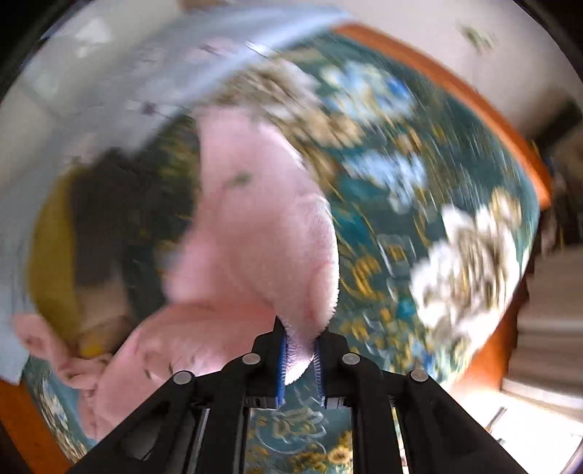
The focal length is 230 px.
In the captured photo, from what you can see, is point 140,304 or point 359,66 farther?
point 359,66

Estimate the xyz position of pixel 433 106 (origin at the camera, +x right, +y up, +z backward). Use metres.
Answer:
(0.322, 0.307, -0.373)

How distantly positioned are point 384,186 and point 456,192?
147 mm

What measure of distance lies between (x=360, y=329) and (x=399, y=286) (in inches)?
3.17

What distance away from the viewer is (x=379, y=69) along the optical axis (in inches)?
16.34

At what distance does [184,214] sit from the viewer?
33.4 cm

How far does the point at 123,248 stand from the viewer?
306 mm

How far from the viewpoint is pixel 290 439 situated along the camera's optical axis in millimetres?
219

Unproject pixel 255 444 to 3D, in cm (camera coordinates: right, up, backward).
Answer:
(-5.4, -30.0, -21.8)

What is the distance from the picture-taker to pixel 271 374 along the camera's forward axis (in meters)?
0.07

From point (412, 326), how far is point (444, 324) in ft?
0.19

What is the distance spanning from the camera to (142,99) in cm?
36.1

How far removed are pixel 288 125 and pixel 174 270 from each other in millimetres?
316

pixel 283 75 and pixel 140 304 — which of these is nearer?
pixel 140 304

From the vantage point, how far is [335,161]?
353 millimetres

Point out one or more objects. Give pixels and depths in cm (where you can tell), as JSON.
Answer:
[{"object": "blanket", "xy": [419, 182], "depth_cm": 32.9}, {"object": "mustard garment", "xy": [50, 247]}]

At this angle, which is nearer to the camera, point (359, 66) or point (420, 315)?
point (420, 315)

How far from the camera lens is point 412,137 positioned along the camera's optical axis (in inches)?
13.98
